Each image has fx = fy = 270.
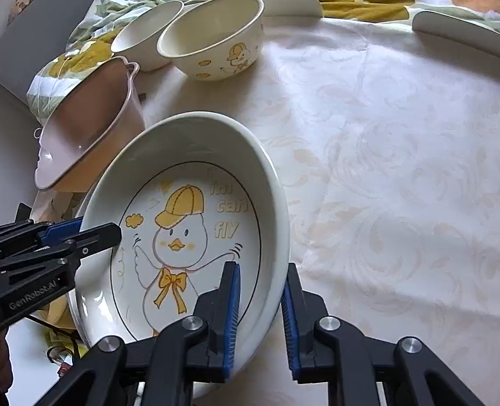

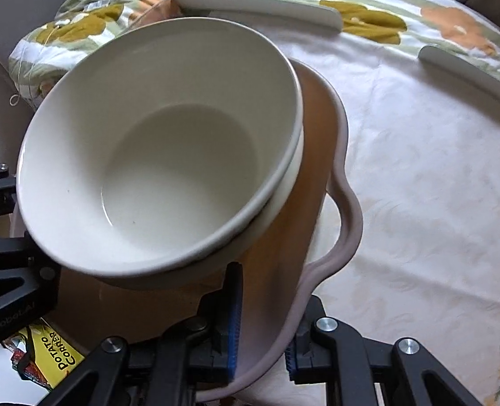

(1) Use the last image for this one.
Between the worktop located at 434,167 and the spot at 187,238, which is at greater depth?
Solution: The worktop located at 434,167.
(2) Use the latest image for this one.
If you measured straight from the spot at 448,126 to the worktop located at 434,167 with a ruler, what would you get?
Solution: Approx. 6.2 centimeters.
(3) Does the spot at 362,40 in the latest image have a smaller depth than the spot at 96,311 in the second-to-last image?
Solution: No.
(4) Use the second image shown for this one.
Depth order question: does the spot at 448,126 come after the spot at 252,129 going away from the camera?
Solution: Yes.
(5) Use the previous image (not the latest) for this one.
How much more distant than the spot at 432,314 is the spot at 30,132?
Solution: Approx. 72.1 centimeters.
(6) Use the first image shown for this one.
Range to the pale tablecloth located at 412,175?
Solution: Approx. 16.5 centimeters.
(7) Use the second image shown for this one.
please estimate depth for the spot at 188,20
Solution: Approx. 11.1 centimeters.
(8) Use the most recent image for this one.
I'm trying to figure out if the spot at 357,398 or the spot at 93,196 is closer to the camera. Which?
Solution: The spot at 357,398.
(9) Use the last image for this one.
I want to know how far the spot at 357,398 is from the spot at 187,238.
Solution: Approx. 8.4 centimeters.
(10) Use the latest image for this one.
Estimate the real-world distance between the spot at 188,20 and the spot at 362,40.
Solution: Approx. 25.2 centimeters.
